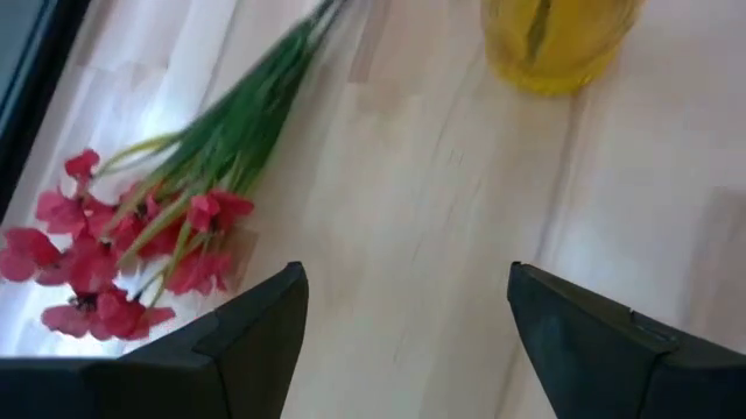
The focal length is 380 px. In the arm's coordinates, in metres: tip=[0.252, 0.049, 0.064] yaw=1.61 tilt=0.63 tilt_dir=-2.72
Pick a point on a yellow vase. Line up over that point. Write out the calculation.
Yellow vase: pixel (557, 42)
Where the gripper would land: (439, 287)
Offset right in the image ~ 0.056 m
Offset up in the image ~ 0.095 m
Image right, in the arm's axes = (cos(yaw), sin(yaw)) = (cos(1.61), sin(1.61)) = (-0.039, 0.999)
Image up, in the arm's axes = (-sin(yaw), cos(yaw)) = (-0.999, -0.039)
Move = offset right * image right + offset up * image up = 0.056 * (-0.039, 0.999) + 0.095 * (-0.999, -0.039) = (-0.097, 0.052) m
Goal = tip + move = (0.252, 0.049) + (-0.097, 0.052) = (0.155, 0.101) m
Length of the move = sqrt((-0.097)**2 + 0.052**2) = 0.110 m
Lined up already (within 0.02 m)? 0.110 >= 0.02, so no
